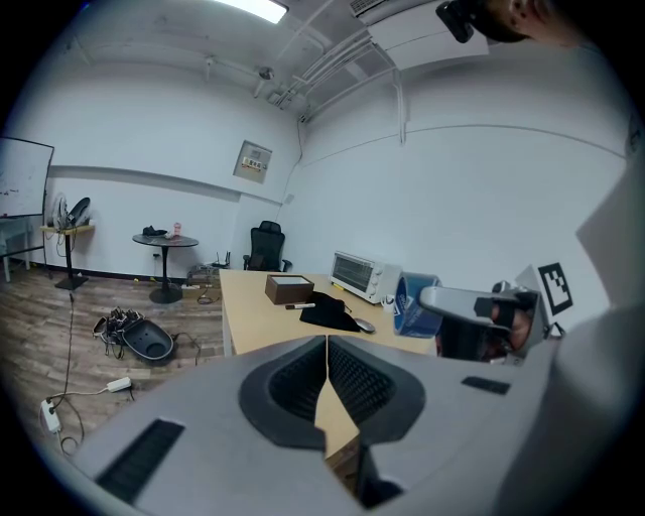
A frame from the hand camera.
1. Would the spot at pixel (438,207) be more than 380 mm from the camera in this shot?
Yes.
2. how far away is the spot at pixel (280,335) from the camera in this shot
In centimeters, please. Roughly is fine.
44 cm.
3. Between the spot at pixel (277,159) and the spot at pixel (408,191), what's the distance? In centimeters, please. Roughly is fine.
204 cm.
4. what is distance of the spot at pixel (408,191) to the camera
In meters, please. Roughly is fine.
0.98 m.
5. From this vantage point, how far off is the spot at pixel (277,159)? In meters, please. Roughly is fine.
2.09 m.
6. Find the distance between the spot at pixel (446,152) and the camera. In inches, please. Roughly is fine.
30 in.
